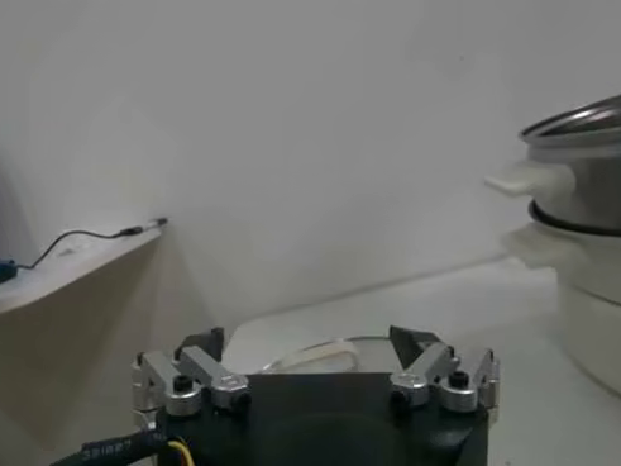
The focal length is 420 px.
For the log: distance between the spot at 199,46 and the spot at 196,53 in centimeters?
Answer: 1.2 centimeters.
Would you say the spot at 199,46 sits under 120 centimeters away from the camera?
a: No b: Yes
Answer: b
Estimate the distance between the camera and the spot at 202,127.
a: 68.3 centimeters b: 31.2 centimeters
Answer: a
What is the true 3D distance from the spot at 578,394 to the spot at 248,118?
a: 7.4 centimeters b: 28.4 centimeters c: 55.7 centimeters d: 14.5 centimeters
Answer: c
